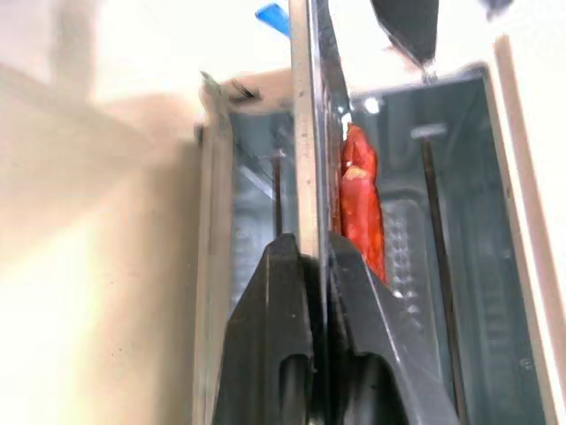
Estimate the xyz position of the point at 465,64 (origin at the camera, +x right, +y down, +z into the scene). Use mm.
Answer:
(87, -69, 161)

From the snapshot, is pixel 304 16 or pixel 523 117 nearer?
pixel 304 16

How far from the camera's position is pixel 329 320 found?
6.6 cm

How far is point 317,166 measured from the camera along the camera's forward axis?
0.244 feet

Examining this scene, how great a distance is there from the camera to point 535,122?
0.472 feet

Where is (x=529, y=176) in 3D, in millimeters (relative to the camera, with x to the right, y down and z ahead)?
(104, -14, 143)

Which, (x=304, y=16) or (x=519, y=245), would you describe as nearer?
(x=304, y=16)

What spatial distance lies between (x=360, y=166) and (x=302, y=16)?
7.3 cm

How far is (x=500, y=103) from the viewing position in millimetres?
153

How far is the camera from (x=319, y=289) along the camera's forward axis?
0.069 meters

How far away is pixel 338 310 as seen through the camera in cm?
6.4

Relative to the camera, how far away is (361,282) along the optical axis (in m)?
0.066

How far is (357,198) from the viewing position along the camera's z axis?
132mm

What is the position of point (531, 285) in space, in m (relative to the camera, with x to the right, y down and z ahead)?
(0.102, 0.030, 0.139)

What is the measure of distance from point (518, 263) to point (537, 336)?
0.096ft

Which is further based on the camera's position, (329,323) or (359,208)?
(359,208)

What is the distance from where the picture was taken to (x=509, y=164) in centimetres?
14.9

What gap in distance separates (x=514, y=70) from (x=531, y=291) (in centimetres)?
9.4

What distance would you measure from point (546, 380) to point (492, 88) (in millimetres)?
123

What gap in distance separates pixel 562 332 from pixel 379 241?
7.7cm

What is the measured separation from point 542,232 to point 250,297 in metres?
0.132
